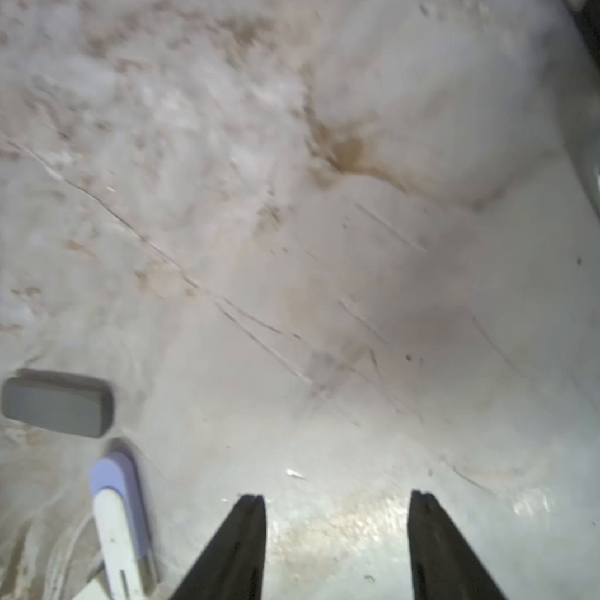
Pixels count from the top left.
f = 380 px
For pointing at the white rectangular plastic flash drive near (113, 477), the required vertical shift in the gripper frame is down.
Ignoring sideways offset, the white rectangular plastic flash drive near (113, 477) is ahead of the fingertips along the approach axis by 4.7cm.
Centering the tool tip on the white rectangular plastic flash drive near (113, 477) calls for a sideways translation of 9.5cm left.
